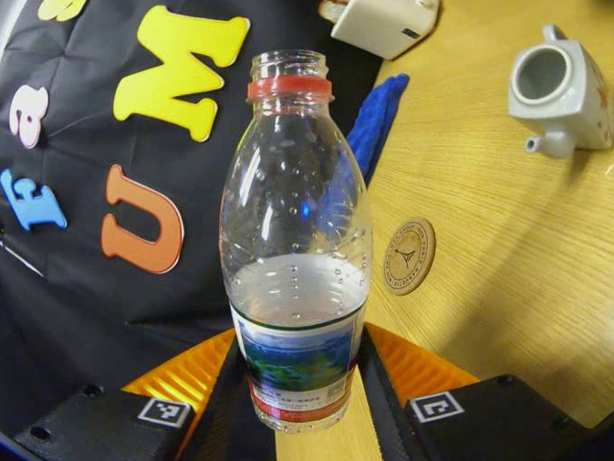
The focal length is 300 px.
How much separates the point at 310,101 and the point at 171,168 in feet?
2.012

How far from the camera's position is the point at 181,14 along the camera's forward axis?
434mm

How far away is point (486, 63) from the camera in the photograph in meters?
0.247

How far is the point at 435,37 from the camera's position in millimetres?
364

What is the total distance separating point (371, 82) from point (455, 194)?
1.366 ft

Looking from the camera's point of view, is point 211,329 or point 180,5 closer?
point 180,5

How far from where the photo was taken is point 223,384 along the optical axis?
9.3 centimetres

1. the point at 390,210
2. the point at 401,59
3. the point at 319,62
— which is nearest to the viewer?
the point at 319,62

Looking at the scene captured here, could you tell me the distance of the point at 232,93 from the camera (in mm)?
533

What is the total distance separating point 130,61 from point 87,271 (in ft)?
2.316

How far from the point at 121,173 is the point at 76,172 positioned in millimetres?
184

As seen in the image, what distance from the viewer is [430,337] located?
246 millimetres

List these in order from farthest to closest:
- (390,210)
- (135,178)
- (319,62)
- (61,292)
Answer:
(61,292) → (135,178) → (390,210) → (319,62)

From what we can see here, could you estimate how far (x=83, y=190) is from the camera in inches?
25.16

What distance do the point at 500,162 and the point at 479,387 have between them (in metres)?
0.239

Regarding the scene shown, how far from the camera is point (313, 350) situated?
3.86 inches

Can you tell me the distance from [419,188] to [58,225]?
0.989 m

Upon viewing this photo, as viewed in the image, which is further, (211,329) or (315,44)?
(211,329)

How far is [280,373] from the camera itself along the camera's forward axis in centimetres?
10.2

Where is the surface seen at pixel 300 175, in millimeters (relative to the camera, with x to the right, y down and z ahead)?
(-2, -19, 87)

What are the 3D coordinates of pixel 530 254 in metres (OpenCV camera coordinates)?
(0.168, 0.024, 0.172)

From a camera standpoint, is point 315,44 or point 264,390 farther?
point 315,44

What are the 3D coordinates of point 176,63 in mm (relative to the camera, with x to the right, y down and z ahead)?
(-288, -409, 493)
